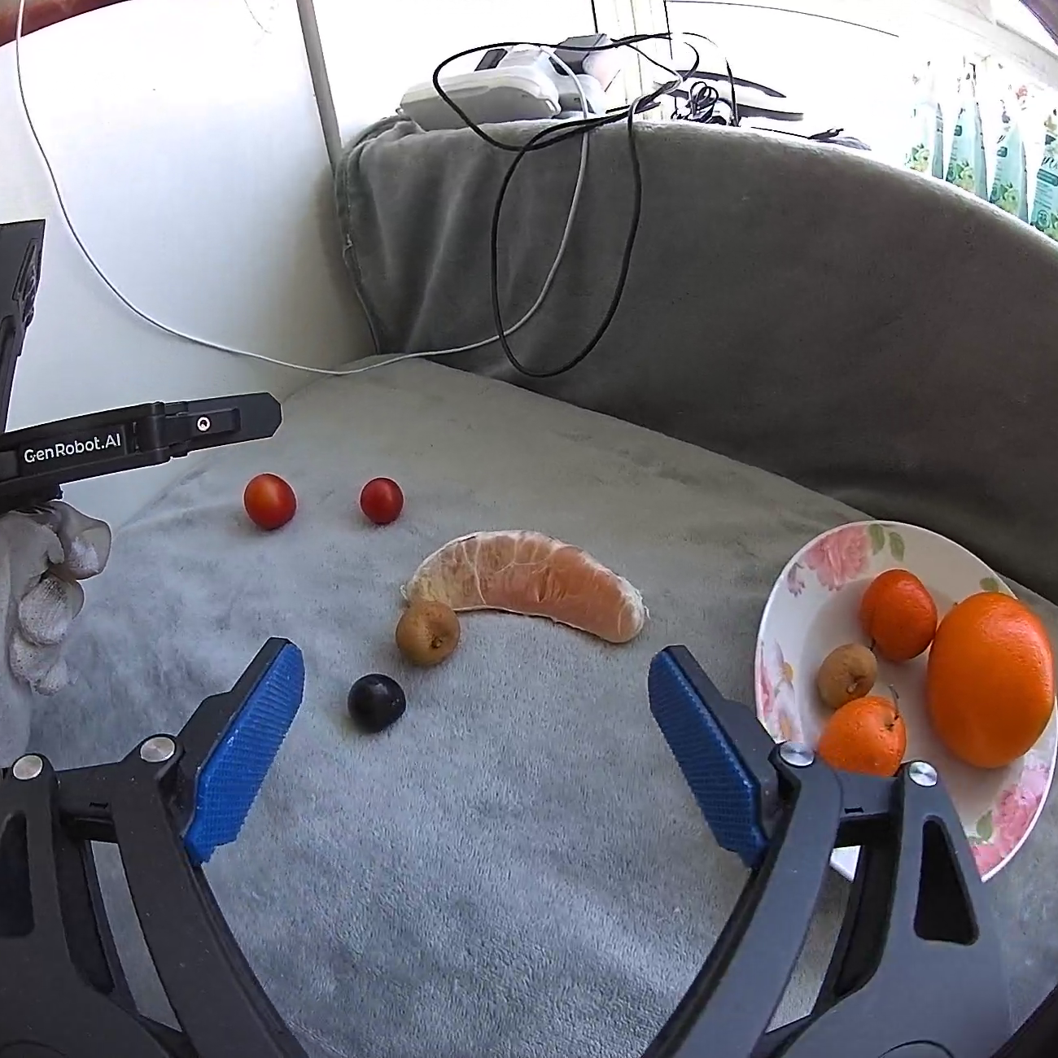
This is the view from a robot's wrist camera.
Tell me if the peeled pomelo segment would slide into a 20 mm opening without touching the sides.
Options: No | Yes
No
gripper aperture needed for the small brown fruit?
Options: 13 mm | 27 mm | 116 mm | 56 mm
27 mm
between the peeled pomelo segment and the dark plum which is further from camera
Options: the peeled pomelo segment | the dark plum
the peeled pomelo segment
Can u tell how long the peeled pomelo segment is
Options: 102 mm | 192 mm
102 mm
Distance of the small brown fruit from the lens?
Options: 71 mm | 120 mm | 204 mm | 346 mm
204 mm
Guess how far the floral plate is from the lens.
Options: 822 mm | 390 mm | 185 mm | 1731 mm
185 mm
